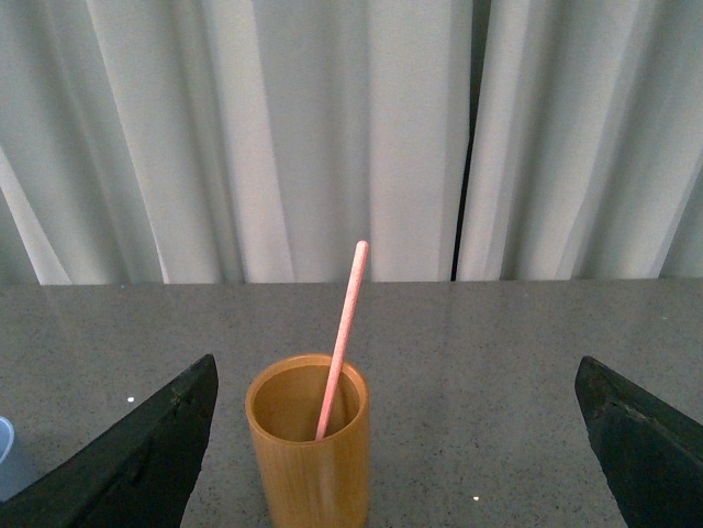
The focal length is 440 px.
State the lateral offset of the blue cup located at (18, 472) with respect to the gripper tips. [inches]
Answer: Left 9.6 in.
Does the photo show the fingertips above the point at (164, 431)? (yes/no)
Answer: Yes.
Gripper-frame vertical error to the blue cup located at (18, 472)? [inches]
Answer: Down 8.1 in.
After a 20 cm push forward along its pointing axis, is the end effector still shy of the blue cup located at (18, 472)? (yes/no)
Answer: No.
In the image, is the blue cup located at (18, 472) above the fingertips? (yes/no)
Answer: No.
